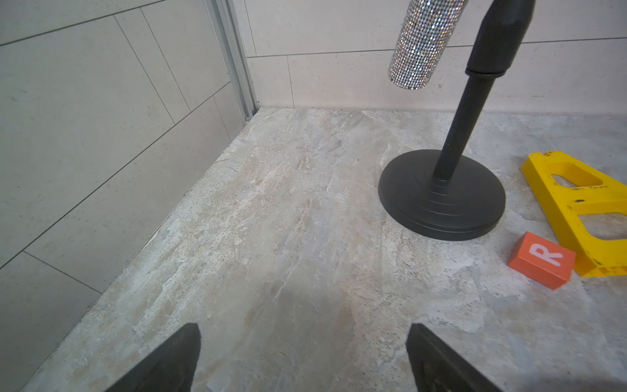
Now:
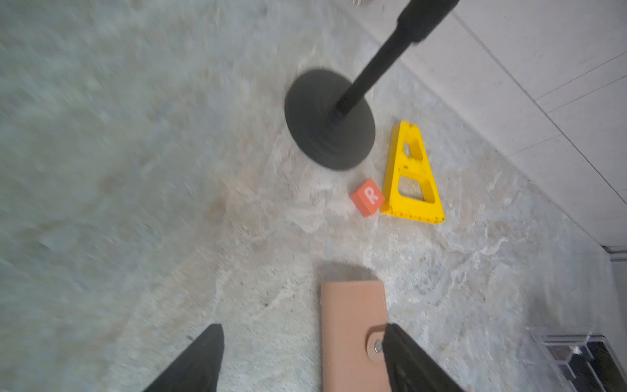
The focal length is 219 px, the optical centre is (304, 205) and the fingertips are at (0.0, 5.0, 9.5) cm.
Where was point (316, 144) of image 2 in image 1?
[430, 219]
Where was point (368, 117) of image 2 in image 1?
[479, 169]
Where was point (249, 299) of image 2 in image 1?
out of view
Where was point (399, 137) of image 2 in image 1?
[539, 172]
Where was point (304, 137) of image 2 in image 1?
[412, 217]
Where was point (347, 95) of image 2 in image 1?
[443, 160]
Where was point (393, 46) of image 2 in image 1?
[473, 96]
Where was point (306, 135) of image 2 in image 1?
[413, 214]
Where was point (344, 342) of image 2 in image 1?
out of view
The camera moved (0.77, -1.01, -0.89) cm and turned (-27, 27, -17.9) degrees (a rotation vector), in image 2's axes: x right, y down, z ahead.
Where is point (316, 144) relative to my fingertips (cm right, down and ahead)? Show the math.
Match in image 1: (430, 219)
Lens distortion: small
Corrected for the turn = (430, 219) rotated by (27, -27, 17.9) degrees = (325, 137)
Shift in x = 325 - 316 = 9 px, too small to triangulate
Estimated depth ≈ 23.1 cm
Right of the camera ≈ 1.3 cm
Down from the camera ≈ -6.1 cm
Offset = (right, down, depth) - fingertips = (1.3, -6.1, 23.1) - (0.0, 5.0, 9.5) = (1.3, -11.1, 13.6) cm
Would closing now pinch that exact spot? no
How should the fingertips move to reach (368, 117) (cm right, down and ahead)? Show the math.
Match in image 1: (479, 169)
Lens distortion: small, but non-square pixels can throw off triangulation
Estimated depth ≈ 26.5 cm
Right of the camera ≈ 7.8 cm
Down from the camera ≈ -10.1 cm
Offset = (right, down, depth) - fingertips = (7.8, -10.1, 26.5) - (0.0, 5.0, 9.5) = (7.8, -15.1, 17.0) cm
Would closing now pinch that exact spot? no
